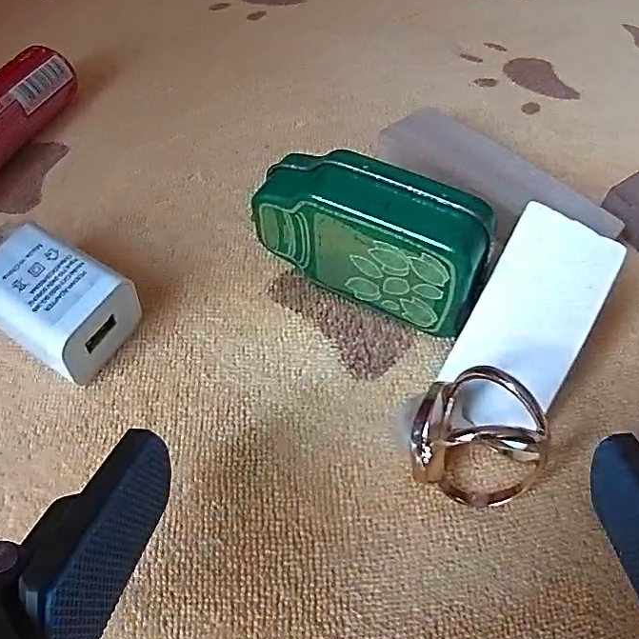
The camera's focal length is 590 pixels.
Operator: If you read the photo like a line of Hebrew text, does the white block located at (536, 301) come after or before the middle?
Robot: before
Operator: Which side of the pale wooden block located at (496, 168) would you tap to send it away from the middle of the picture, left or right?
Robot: left
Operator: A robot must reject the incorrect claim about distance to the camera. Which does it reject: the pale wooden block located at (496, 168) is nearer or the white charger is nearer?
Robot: the pale wooden block is nearer
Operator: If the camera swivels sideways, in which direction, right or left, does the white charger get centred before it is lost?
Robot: left
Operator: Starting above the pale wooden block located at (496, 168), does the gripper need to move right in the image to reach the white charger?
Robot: no
